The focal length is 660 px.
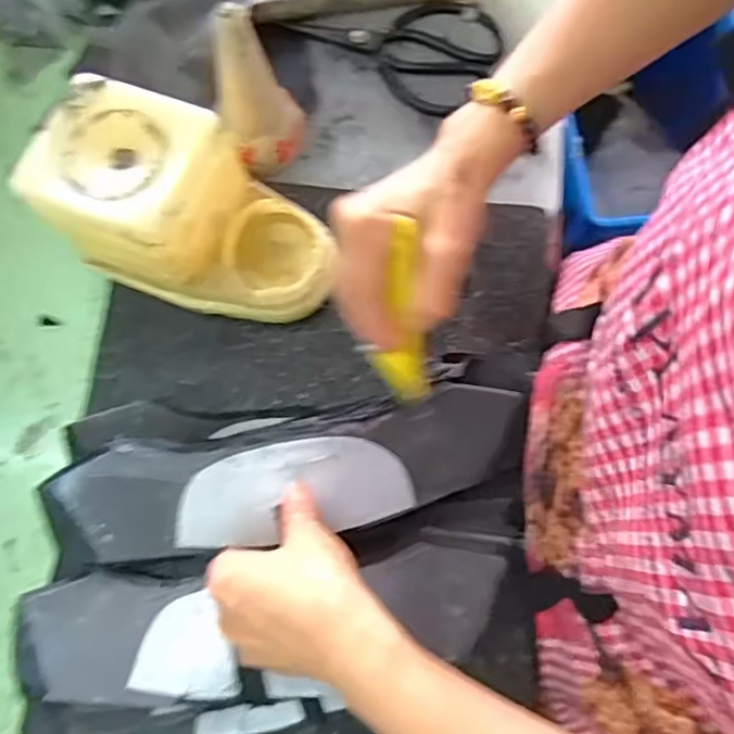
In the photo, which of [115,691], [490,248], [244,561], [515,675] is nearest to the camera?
[244,561]

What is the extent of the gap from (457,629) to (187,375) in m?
0.255

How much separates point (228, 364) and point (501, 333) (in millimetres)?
205

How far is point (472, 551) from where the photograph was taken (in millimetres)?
431

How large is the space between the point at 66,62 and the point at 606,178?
812mm

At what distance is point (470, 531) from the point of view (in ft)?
1.443

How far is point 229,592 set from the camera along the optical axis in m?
0.330

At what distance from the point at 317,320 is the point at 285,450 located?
0.119 meters

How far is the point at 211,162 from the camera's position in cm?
41.0

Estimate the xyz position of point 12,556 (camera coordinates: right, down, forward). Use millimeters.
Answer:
(-266, 142, 486)

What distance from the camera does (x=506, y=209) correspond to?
516 millimetres

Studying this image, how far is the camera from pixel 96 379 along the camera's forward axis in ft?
1.599

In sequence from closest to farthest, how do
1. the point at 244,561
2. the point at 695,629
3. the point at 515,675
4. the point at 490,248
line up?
the point at 695,629 < the point at 244,561 < the point at 515,675 < the point at 490,248

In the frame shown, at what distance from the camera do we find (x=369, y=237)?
1.155ft

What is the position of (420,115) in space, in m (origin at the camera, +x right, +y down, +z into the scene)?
(0.044, -0.205, 0.529)

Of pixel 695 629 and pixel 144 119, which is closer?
pixel 695 629

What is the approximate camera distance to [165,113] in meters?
0.413

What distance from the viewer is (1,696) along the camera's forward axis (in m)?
0.466

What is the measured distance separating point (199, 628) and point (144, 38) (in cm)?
47.2

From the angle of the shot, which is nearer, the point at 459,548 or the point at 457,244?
the point at 457,244

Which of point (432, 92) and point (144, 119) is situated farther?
point (432, 92)

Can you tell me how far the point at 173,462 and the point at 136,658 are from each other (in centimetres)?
12.0

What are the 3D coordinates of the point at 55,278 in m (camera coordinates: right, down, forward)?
(-0.257, -0.073, 0.530)
